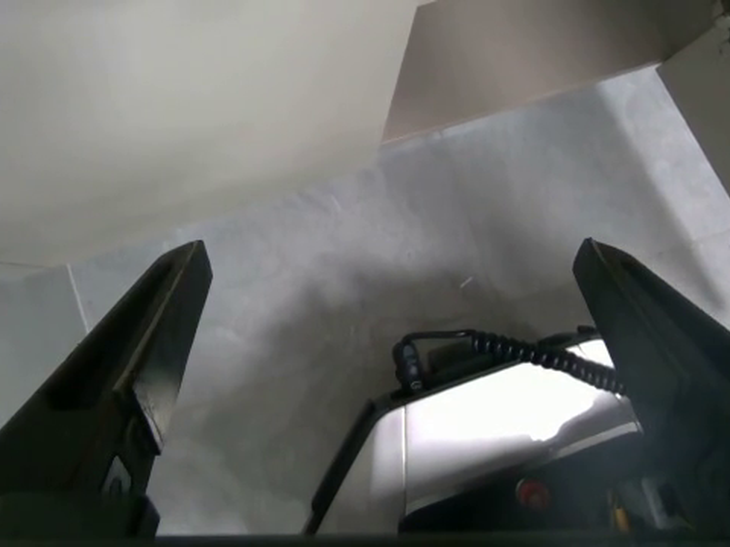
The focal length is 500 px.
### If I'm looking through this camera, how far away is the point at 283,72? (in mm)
~311 mm

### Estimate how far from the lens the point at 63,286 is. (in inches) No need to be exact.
~26 in

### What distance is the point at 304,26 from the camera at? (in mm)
~270 mm

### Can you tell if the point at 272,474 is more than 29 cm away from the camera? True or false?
true

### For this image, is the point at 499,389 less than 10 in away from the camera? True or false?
false

